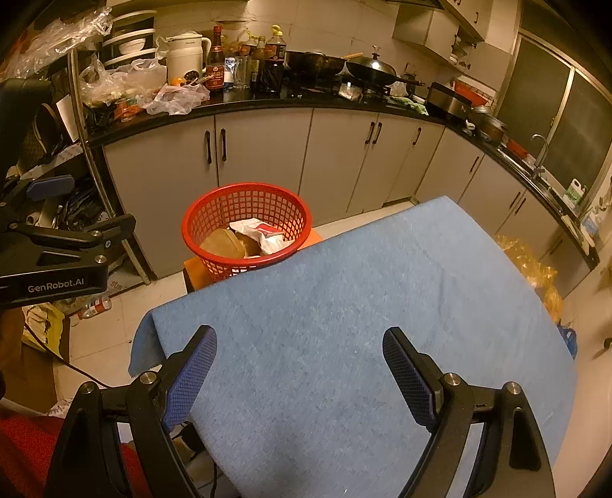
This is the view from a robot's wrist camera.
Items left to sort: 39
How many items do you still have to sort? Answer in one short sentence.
You still have 39 items to sort.
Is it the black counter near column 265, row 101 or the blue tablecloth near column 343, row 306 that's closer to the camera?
the blue tablecloth
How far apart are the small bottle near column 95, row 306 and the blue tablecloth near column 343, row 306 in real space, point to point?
121.7 centimeters
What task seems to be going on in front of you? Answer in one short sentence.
You seem to be working at a table in a kitchen, perhaps handling the things in the basket.
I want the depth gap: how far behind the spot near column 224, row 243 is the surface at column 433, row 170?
121.4 centimeters
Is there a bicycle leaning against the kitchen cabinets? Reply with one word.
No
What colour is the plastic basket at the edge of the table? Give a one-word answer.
Red
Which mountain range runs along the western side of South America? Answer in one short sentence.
The Andes run along the western side of South America.
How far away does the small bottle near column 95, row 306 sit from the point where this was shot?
81.4 centimeters
